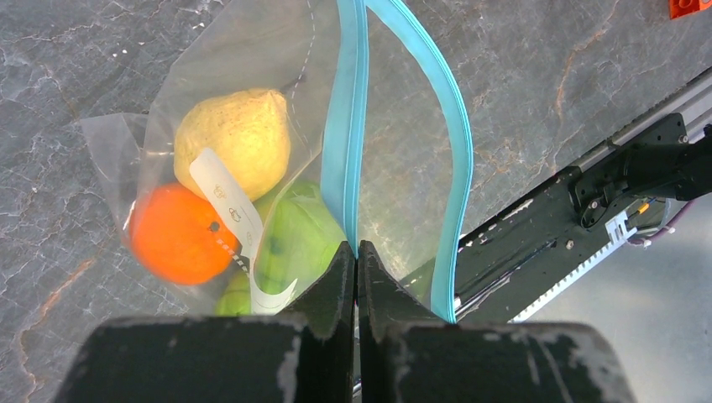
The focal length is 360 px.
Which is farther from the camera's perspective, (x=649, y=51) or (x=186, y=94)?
(x=649, y=51)

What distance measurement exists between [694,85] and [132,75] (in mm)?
662

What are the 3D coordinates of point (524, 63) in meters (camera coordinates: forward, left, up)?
(0.391, -0.177, 0.151)

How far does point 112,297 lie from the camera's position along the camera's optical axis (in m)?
0.290

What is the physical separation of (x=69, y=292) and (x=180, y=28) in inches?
8.81

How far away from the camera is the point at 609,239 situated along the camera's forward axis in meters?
0.461

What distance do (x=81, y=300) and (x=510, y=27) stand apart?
472 millimetres

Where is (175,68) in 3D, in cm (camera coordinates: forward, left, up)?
(28.6, 14.8, 10.7)

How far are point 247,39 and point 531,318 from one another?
1.407ft

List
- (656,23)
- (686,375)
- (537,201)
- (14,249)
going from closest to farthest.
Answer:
(14,249) → (537,201) → (656,23) → (686,375)

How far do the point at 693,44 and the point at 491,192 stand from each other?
1.195ft

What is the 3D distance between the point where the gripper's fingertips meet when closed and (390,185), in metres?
0.213

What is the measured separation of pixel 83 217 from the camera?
0.277 metres

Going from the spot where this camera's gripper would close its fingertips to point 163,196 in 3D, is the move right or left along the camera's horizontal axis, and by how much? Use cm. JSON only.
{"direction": "left", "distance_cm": 15.7}

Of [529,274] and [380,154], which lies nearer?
[380,154]

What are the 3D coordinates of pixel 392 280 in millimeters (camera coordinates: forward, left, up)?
(102, -9, -22)

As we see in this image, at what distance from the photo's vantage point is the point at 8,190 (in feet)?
0.856

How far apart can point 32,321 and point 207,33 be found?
26.1cm

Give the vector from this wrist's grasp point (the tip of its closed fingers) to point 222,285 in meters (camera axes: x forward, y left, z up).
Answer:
(0.138, 0.108, -0.047)

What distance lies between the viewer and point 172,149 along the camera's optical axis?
291 mm

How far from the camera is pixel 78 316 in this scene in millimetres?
284

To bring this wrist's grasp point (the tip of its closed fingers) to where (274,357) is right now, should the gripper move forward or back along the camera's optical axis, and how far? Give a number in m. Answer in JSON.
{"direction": "back", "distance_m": 0.118}

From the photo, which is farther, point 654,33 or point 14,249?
point 654,33

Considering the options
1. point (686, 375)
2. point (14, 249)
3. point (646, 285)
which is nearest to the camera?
point (14, 249)

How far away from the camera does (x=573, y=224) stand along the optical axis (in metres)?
0.438

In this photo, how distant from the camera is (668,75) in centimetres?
46.6

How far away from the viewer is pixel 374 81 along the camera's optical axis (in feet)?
1.114
